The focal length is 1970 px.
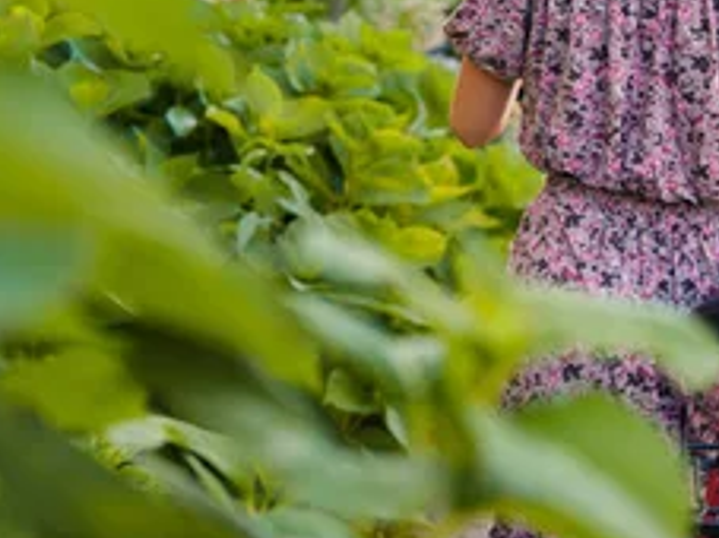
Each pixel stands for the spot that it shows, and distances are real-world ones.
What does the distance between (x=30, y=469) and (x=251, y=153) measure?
7.37ft

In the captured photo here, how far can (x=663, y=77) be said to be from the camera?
2668 millimetres

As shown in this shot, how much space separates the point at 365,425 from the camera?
2178 millimetres

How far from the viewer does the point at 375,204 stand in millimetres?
2770

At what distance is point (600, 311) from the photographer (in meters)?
0.55

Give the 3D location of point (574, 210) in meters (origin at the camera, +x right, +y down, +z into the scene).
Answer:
(0.30, -0.08, 2.78)

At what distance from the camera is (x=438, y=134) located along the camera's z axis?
346 cm

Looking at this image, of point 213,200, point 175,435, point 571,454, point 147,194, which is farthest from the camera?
point 213,200

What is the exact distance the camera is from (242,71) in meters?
3.07

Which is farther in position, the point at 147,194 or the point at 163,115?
the point at 163,115

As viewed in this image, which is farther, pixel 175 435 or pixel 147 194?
pixel 175 435

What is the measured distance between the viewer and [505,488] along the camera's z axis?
0.44m

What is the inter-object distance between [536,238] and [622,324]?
229 cm

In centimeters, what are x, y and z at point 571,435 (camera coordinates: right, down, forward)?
(6, 5, 55)

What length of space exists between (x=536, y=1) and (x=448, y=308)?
88.5 inches

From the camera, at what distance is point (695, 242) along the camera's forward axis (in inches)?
108

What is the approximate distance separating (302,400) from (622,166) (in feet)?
7.07

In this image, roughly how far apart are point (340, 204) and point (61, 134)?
2.48 meters

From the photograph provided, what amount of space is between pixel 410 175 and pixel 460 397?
2.31 m

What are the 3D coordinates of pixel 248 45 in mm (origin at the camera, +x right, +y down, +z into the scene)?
(-196, -395, 3468)

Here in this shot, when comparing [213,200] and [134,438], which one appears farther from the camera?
[213,200]

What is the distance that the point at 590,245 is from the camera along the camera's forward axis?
2.75 meters

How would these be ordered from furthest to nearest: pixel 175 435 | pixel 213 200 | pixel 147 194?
pixel 213 200 > pixel 175 435 > pixel 147 194
